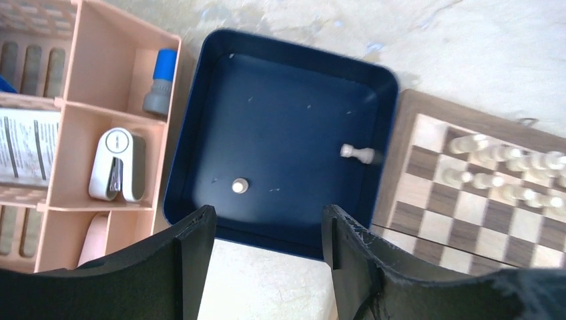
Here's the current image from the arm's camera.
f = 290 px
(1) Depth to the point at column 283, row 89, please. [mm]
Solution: 310
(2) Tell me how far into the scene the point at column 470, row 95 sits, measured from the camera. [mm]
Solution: 322
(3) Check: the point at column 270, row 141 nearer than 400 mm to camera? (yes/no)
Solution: Yes.
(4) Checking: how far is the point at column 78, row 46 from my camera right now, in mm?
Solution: 217
